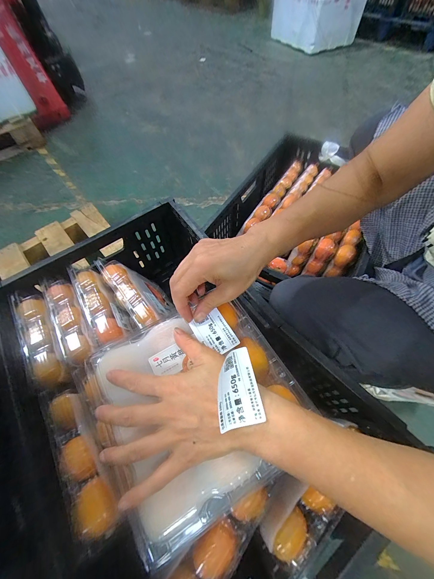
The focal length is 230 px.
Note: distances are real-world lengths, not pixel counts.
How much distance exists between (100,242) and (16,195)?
3.293 ft

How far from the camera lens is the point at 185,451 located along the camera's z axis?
0.20 m

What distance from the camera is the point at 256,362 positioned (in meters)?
0.26

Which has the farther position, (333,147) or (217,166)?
(217,166)

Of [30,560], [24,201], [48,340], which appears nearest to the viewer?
[30,560]

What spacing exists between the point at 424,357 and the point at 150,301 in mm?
449

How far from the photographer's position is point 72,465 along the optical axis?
11.56 inches

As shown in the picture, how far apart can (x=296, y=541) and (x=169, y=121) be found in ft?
5.70

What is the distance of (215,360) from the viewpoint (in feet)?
0.74

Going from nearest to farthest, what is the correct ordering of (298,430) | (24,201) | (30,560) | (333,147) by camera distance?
(298,430) < (30,560) < (333,147) < (24,201)

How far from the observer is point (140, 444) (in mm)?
201

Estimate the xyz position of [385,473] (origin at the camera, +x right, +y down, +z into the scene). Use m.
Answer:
(0.128, 0.139, 0.173)

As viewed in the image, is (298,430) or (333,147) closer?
(298,430)

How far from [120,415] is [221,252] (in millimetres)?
187

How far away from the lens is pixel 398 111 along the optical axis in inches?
18.42

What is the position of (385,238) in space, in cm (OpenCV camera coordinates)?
(40.7, -12.4, 55.2)

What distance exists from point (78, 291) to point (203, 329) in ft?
0.97

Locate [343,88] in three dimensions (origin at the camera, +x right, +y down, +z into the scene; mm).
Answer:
(835, -1328, 1512)

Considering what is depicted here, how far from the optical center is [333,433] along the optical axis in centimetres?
18.5

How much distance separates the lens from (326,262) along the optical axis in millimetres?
645

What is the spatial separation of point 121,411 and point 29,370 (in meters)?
0.26

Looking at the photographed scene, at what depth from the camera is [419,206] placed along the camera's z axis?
0.47 meters

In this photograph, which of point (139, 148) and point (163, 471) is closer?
point (163, 471)
